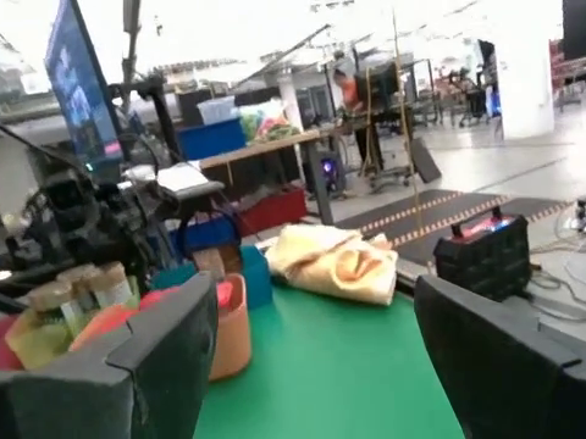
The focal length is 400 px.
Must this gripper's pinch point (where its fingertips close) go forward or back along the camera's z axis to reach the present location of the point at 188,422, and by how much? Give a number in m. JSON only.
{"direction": "back", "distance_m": 0.028}

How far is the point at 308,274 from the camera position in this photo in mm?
623

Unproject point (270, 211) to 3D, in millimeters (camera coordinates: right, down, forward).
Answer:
(-164, -56, 2853)

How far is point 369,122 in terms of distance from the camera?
4.863m

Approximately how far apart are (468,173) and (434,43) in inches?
72.21

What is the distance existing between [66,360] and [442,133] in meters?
6.421

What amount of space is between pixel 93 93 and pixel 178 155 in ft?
1.784

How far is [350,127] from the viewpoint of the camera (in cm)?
491.2

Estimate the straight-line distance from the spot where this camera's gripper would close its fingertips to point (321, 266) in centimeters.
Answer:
50.1

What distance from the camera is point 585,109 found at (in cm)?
555.0

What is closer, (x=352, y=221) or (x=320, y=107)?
(x=352, y=221)

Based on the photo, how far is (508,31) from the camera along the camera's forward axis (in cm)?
512.6

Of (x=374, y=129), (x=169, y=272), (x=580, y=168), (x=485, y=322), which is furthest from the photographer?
(x=374, y=129)

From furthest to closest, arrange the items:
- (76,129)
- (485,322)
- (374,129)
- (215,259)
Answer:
(374,129) > (76,129) > (215,259) > (485,322)

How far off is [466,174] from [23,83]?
5281mm

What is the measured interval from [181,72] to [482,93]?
428.6 centimetres

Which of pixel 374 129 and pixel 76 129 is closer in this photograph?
pixel 76 129

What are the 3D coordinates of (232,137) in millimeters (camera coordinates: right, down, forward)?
(-392, -533, 2547)

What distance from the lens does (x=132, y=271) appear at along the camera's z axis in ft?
2.302

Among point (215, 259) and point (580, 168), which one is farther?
point (580, 168)

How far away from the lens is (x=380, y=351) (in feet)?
1.450

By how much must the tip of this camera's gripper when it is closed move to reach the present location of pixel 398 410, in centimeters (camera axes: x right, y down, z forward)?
(8.7, 15.4, 24.6)

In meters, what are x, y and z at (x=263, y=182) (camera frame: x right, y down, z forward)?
(-0.255, -0.315, 3.346)

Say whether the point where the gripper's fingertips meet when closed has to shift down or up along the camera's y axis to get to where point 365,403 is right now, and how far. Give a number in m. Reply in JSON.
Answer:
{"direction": "down", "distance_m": 0.155}

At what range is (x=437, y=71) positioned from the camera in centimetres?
533.0

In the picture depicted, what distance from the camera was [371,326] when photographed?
49.9 centimetres

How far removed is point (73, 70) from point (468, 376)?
1250 millimetres
